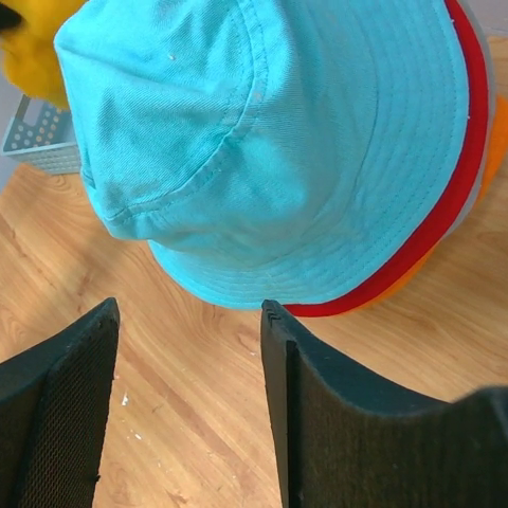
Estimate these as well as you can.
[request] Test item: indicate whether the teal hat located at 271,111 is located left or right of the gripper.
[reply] Right.
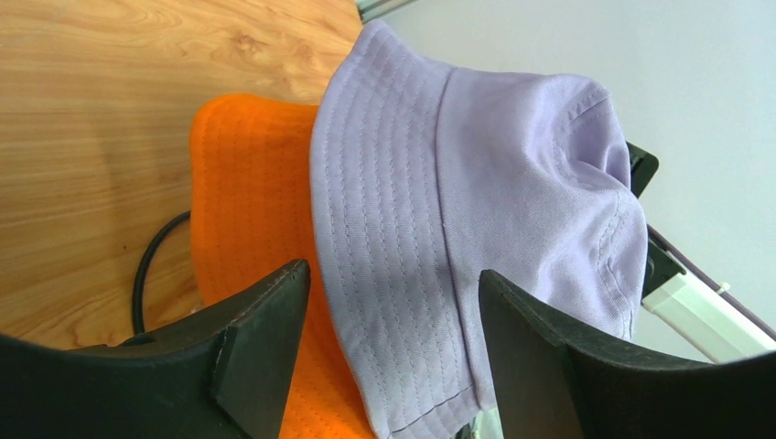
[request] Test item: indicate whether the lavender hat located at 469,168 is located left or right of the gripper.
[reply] Right.
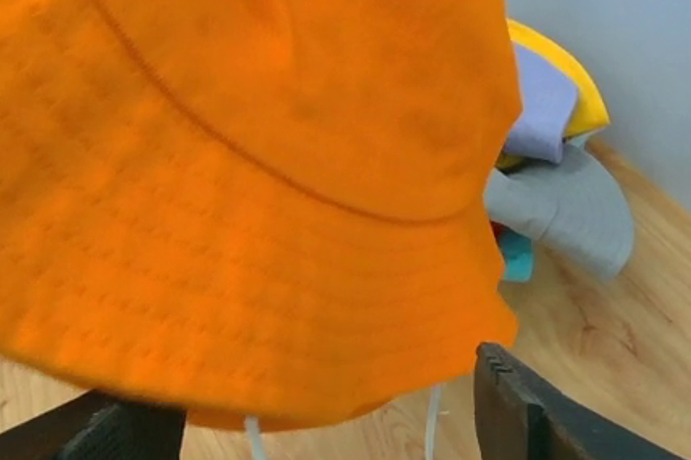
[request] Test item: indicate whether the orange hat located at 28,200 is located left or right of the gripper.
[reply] Left.
